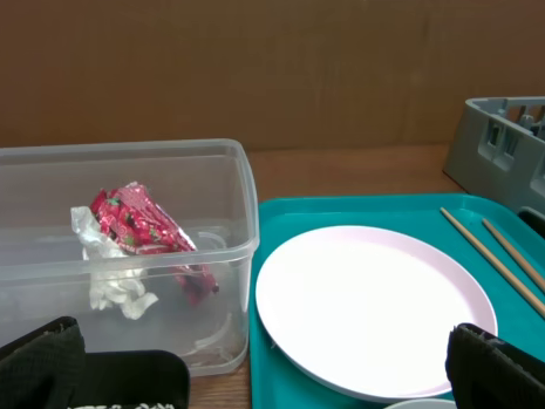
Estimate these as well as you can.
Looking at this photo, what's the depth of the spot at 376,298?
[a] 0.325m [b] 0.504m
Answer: a
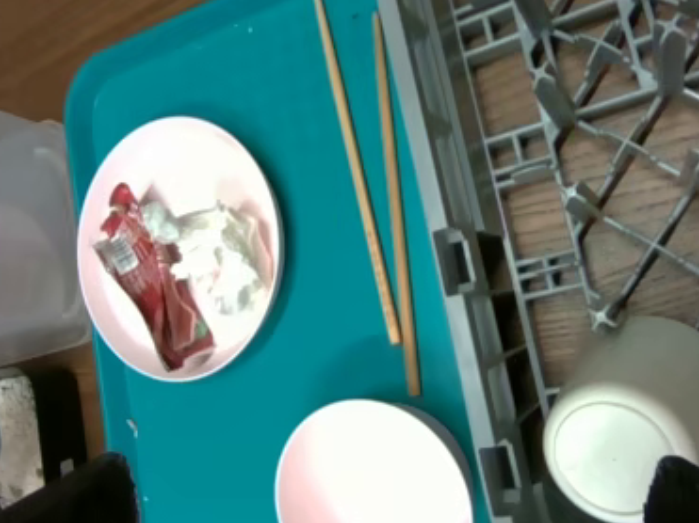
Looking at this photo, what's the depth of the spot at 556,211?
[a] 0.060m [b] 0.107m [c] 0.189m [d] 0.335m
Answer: d
